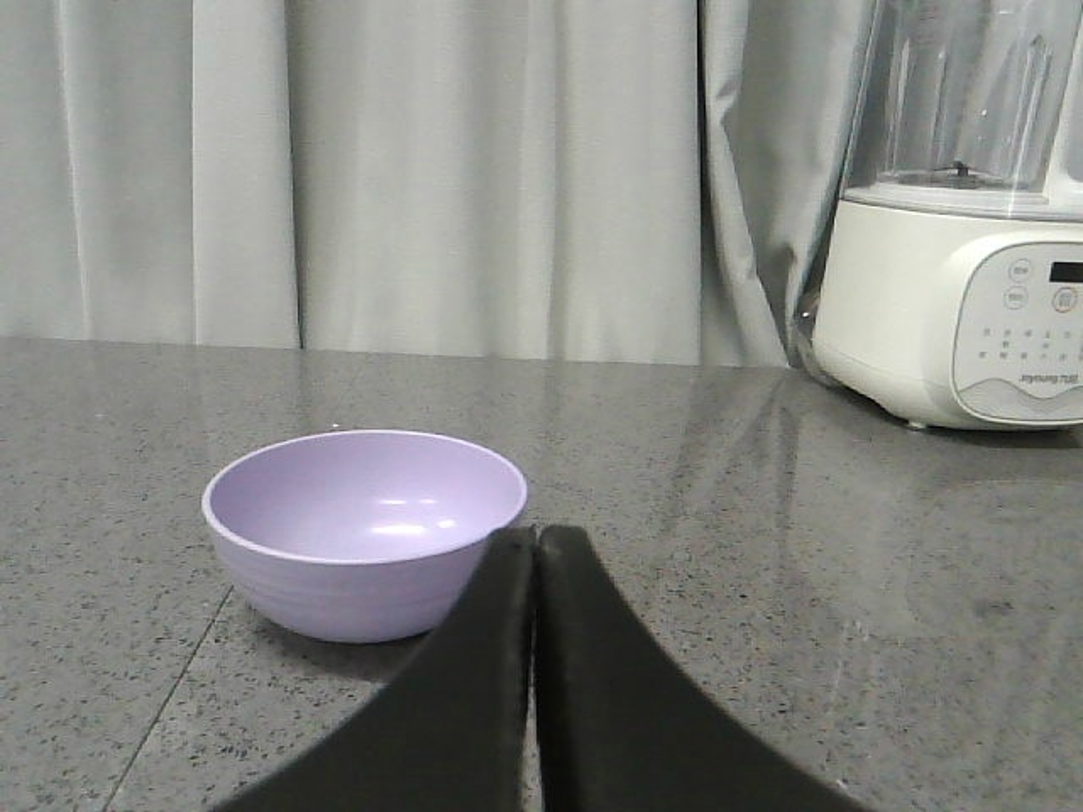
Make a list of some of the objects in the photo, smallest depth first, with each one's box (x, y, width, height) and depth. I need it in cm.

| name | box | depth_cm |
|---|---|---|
| purple bowl | [203, 430, 325, 213] | 40.3 |
| white blender | [812, 0, 271, 430] | 59.5 |
| white curtain | [0, 0, 868, 364] | 77.6 |

